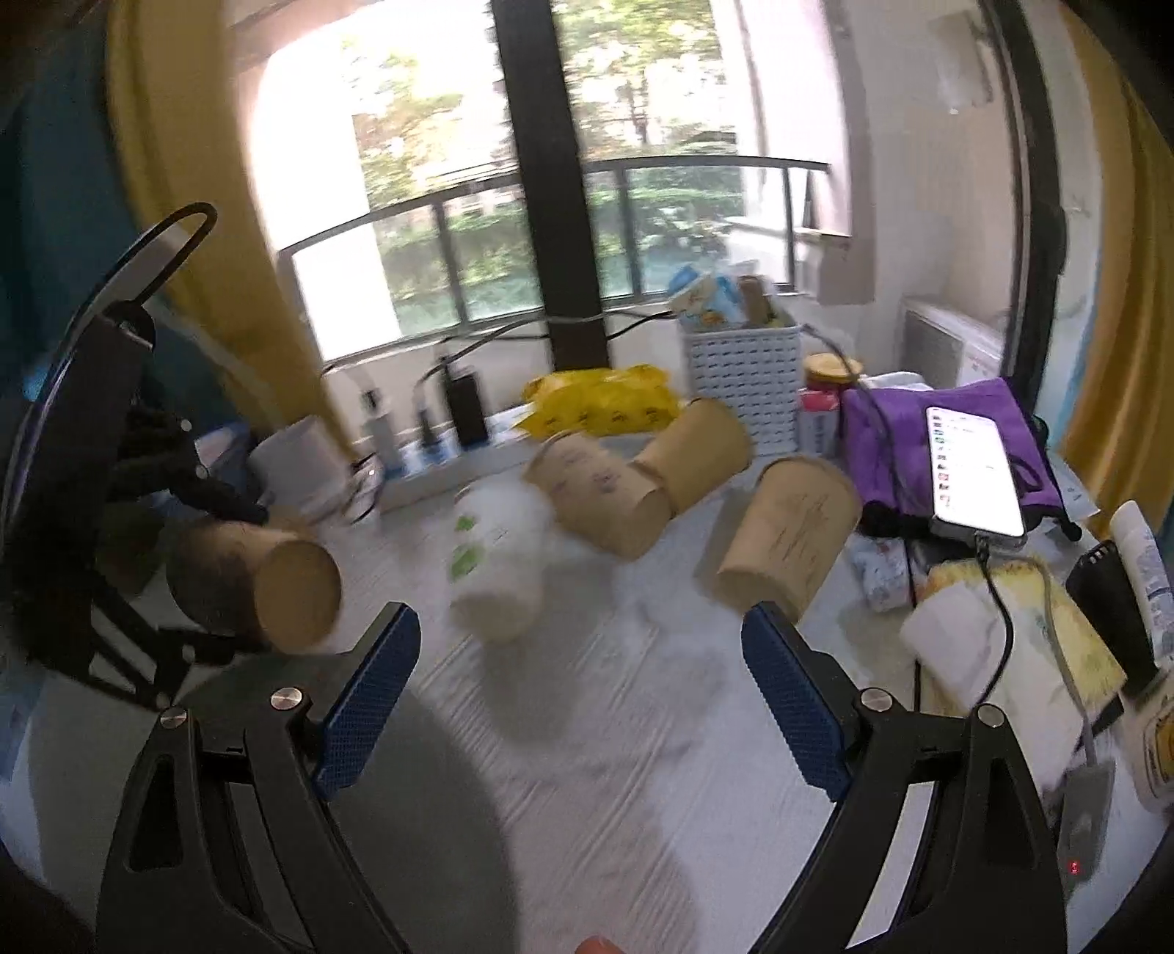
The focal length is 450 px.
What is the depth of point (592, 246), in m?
0.420
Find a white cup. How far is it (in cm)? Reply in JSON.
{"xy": [500, 558], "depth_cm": 24.6}
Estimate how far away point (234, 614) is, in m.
0.145
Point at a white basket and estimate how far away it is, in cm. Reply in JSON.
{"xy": [742, 368], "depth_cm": 32.9}
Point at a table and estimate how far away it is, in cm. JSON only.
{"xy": [624, 734], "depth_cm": 20.0}
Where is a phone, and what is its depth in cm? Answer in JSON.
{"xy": [969, 470], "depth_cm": 23.5}
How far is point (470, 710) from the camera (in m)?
0.223
